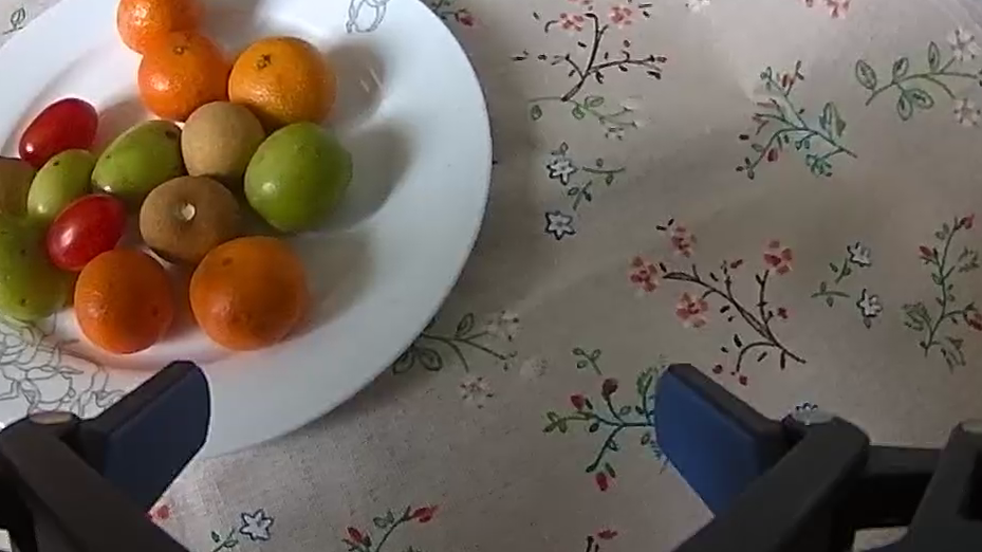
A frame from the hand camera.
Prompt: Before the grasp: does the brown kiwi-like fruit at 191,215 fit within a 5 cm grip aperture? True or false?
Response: true

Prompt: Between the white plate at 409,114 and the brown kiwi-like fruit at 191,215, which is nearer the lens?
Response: The brown kiwi-like fruit is closer.

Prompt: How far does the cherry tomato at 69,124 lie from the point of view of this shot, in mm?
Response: Maybe 249 mm.

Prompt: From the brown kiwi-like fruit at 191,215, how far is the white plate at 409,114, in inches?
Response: About 3.2 in.

